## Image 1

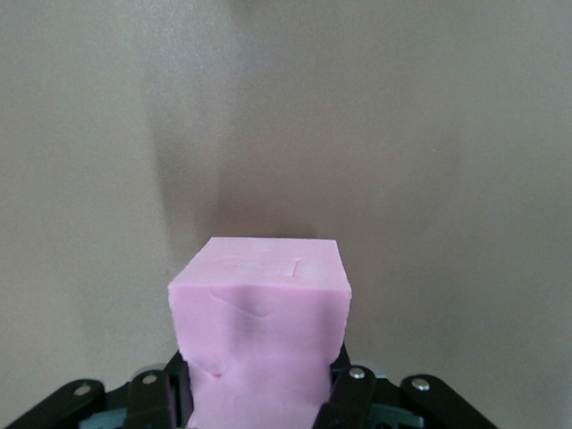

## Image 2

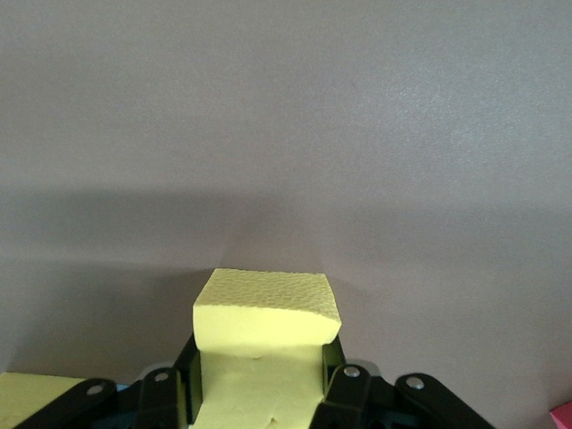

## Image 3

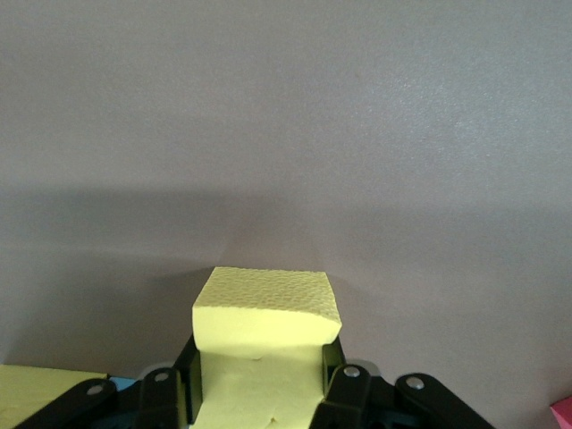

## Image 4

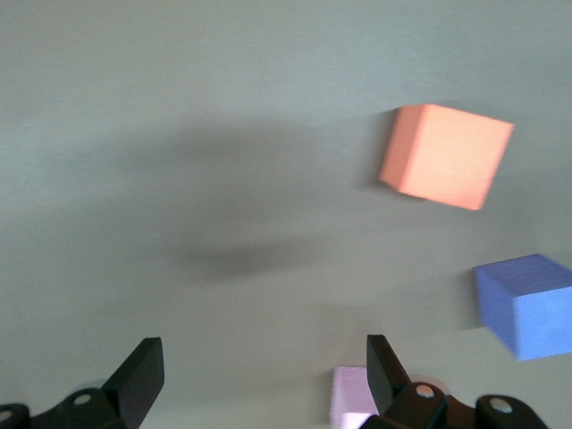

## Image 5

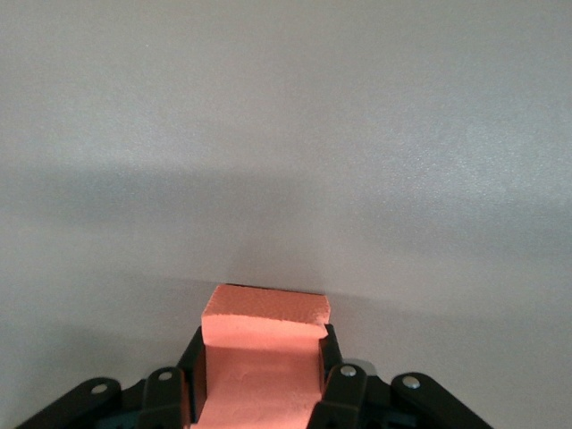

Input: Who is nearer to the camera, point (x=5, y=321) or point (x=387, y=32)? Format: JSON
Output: {"estimate": "point (x=387, y=32)"}
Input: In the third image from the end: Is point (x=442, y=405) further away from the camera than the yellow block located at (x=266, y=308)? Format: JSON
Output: {"estimate": false}
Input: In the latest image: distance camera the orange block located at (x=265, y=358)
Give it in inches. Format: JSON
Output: {"estimate_in": 5.8}
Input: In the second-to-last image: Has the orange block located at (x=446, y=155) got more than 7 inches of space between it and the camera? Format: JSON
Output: {"estimate": true}
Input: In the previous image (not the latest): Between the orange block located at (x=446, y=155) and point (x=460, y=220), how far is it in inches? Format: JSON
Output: {"estimate_in": 3.5}
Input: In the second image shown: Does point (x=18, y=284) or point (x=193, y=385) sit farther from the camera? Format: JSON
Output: {"estimate": "point (x=18, y=284)"}
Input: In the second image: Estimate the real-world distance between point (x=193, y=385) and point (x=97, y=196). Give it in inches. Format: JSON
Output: {"estimate_in": 4.5}
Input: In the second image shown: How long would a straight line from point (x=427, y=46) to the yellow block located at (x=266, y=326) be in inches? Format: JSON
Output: {"estimate_in": 6.0}
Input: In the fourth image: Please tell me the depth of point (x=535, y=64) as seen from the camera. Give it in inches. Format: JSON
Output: {"estimate_in": 10.9}
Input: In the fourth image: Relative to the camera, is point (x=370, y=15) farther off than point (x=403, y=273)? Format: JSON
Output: {"estimate": false}
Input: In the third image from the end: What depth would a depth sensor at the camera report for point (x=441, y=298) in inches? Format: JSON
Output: {"estimate_in": 7.5}
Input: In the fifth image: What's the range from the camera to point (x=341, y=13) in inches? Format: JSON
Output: {"estimate_in": 7.0}
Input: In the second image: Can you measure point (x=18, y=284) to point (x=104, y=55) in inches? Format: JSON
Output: {"estimate_in": 5.3}
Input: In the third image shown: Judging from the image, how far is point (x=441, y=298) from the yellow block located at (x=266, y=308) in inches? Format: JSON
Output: {"estimate_in": 4.2}
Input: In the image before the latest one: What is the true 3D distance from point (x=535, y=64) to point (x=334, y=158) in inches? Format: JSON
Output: {"estimate_in": 7.0}
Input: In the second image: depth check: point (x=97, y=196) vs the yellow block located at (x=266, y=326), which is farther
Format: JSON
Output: {"estimate": "point (x=97, y=196)"}
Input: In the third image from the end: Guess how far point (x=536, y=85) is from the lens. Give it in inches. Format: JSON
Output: {"estimate_in": 6.8}
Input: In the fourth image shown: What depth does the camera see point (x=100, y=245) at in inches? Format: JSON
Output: {"estimate_in": 12.3}
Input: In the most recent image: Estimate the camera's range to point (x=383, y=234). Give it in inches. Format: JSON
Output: {"estimate_in": 7.4}
